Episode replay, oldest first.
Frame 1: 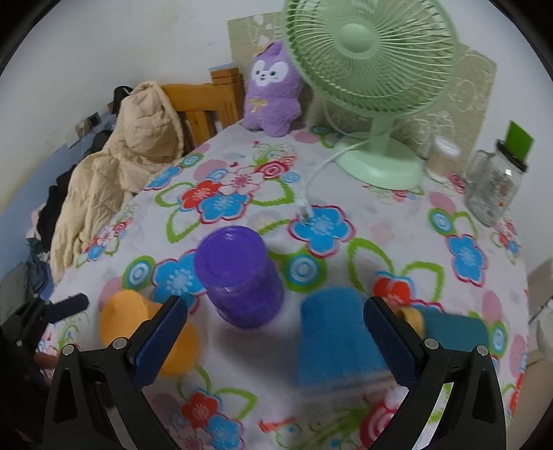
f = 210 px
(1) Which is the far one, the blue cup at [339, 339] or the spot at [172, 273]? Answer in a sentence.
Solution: Of the blue cup at [339, 339] and the spot at [172, 273], the camera is farther from the spot at [172, 273].
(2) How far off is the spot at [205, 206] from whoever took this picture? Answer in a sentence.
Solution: Along the camera's viewing axis, the spot at [205, 206] is 291 mm out.
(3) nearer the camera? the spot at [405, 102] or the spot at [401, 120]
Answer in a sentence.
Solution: For the spot at [405, 102] versus the spot at [401, 120], closer to the camera is the spot at [405, 102].
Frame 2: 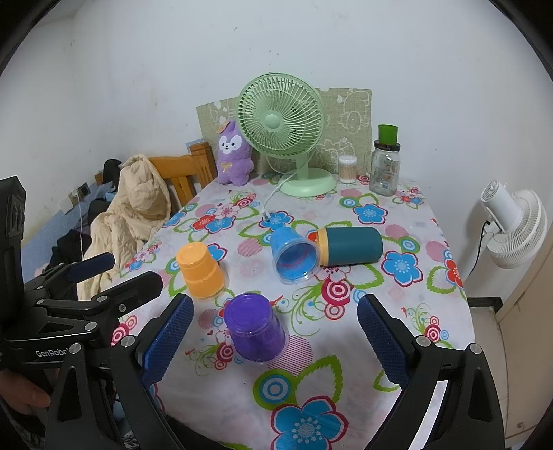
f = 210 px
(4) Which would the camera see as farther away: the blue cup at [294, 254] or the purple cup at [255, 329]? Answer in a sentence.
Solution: As for the blue cup at [294, 254] and the purple cup at [255, 329], the farther away is the blue cup.
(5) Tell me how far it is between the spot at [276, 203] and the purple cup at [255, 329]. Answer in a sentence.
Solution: Taking depth into account, the spot at [276, 203] and the purple cup at [255, 329] are 391 mm apart.
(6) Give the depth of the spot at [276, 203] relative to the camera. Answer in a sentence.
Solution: The depth at the spot at [276, 203] is 545 mm.
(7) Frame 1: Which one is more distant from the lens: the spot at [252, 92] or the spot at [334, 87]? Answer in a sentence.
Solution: Comparing how far the spot at [252, 92] and the spot at [334, 87] are from the camera, the farther is the spot at [252, 92].
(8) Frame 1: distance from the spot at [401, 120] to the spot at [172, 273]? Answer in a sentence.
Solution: The spot at [172, 273] lies at a distance from the spot at [401, 120] of about 482 mm.
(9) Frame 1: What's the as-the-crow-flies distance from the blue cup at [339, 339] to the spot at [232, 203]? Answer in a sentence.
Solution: Taking depth into account, the blue cup at [339, 339] and the spot at [232, 203] are 228 mm apart.
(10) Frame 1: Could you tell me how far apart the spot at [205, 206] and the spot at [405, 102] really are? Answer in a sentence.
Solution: From the spot at [205, 206] to the spot at [405, 102] it is 297 mm.
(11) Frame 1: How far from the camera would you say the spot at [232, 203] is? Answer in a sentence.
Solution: The estimated depth of the spot at [232, 203] from the camera is 290 mm.
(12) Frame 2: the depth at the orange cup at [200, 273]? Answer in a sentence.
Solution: The camera sees the orange cup at [200, 273] at a depth of 301 mm.
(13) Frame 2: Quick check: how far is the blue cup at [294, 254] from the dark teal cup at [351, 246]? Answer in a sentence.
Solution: From the blue cup at [294, 254] to the dark teal cup at [351, 246] it is 98 mm.
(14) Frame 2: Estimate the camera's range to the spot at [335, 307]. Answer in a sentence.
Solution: The camera is separated from the spot at [335, 307] by 287 mm.
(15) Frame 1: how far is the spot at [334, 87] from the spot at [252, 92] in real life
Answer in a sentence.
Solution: The straight-line distance between the spot at [252, 92] and the spot at [334, 87] is 226 mm.
